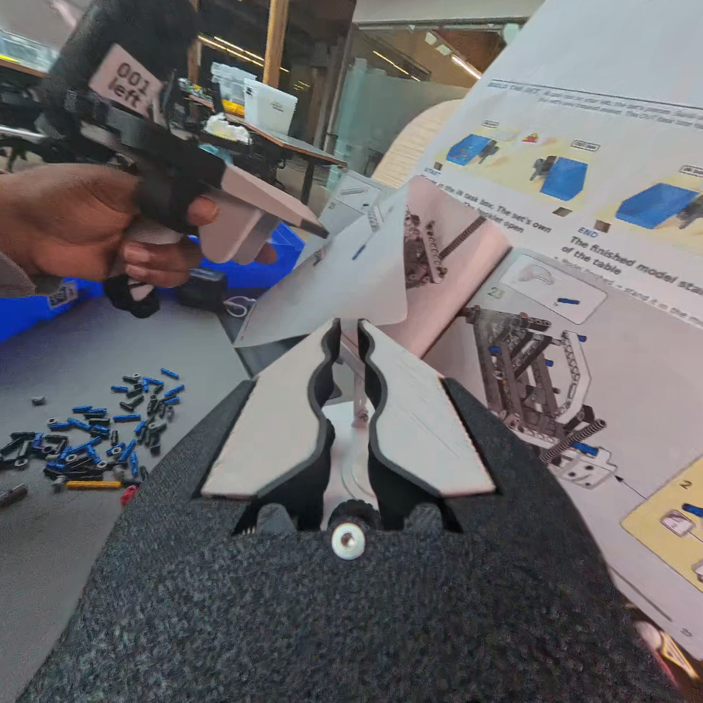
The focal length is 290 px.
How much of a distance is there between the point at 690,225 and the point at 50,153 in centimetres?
375.8

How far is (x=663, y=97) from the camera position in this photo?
17.6 cm

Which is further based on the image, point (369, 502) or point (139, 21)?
point (369, 502)

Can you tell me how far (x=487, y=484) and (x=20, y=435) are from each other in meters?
0.400

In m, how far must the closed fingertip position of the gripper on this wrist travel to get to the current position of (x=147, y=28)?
0.220

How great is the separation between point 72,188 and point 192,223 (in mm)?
69

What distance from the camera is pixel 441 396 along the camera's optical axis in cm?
8.9

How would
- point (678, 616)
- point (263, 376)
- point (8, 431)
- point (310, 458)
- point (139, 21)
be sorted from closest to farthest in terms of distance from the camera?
point (310, 458) < point (263, 376) < point (678, 616) < point (139, 21) < point (8, 431)

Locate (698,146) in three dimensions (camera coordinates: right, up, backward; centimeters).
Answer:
(19.2, 11.4, -16.4)

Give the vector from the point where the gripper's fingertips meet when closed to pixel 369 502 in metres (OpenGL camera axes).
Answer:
(0.019, -0.176, -0.164)

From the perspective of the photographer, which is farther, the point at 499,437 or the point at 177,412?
the point at 177,412

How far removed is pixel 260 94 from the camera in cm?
349.6

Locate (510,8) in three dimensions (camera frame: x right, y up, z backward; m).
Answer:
(1.655, 3.572, -3.076)

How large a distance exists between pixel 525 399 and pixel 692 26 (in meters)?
0.245

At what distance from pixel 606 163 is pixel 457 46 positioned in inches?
217.87

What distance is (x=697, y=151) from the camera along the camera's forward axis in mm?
164

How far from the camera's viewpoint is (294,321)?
0.663 feet

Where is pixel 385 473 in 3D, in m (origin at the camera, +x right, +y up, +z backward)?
(0.008, -0.029, -0.071)

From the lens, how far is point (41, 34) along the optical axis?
147.2 cm

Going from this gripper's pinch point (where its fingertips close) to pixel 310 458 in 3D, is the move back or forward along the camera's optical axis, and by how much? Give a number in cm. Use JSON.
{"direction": "back", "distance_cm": 8.3}

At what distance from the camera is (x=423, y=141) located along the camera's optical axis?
263mm

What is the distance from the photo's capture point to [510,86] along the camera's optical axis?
0.228 metres

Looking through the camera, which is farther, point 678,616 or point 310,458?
point 678,616

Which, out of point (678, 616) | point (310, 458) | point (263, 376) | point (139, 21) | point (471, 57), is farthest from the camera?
point (471, 57)

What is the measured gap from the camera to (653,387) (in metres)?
0.154

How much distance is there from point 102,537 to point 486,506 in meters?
0.311

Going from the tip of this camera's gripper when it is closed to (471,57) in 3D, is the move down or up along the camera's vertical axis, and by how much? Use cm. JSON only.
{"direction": "up", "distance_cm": 385.4}
